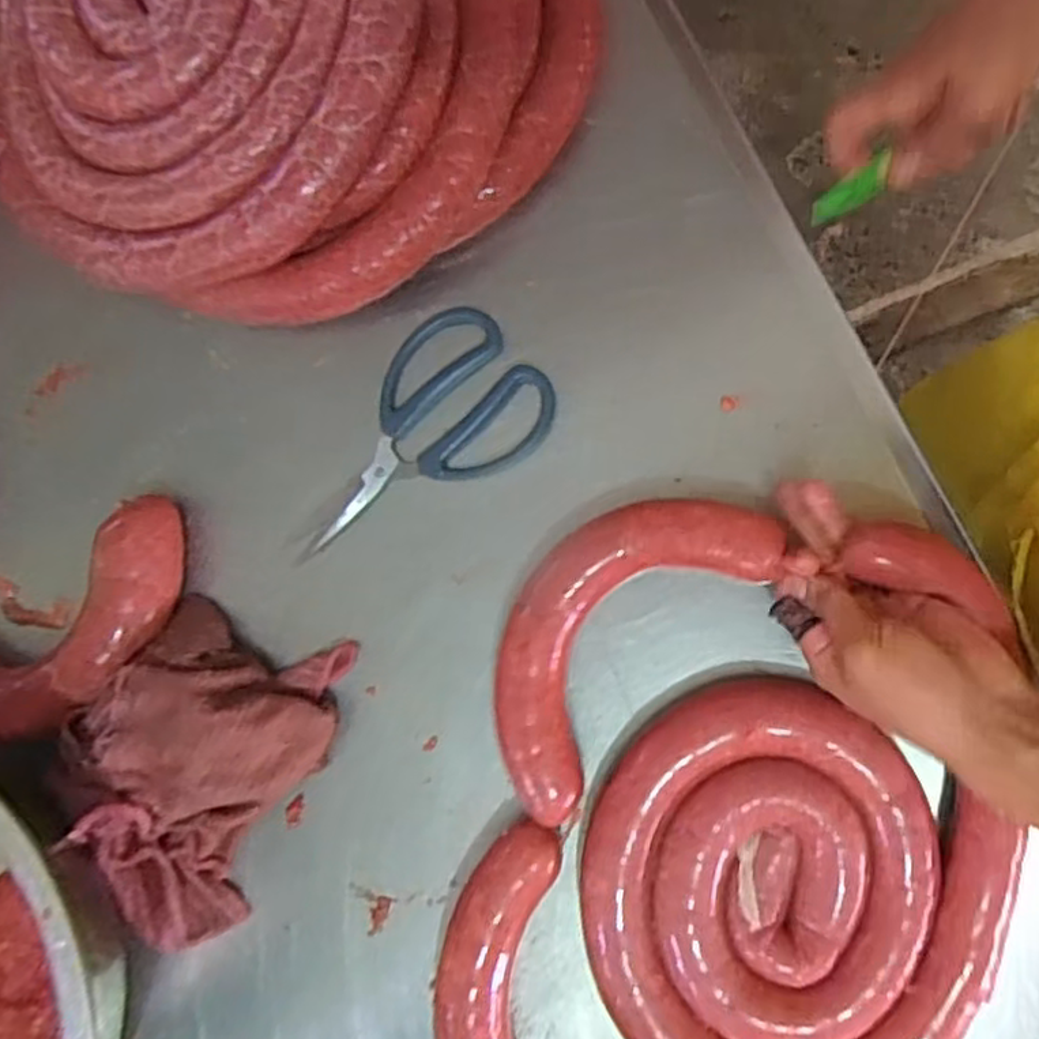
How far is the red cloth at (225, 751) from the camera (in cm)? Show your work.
Edges: (336, 644), (177, 952)
True span ≈ 19.8 cm
Span in the image = sqrt((336 - 177)^2 + (952 - 644)^2) = 347 px
Focal length ≈ 840 px
Distance = focal length * true span / span in the image = 840 * 19.8 / 347 = 47.9 cm
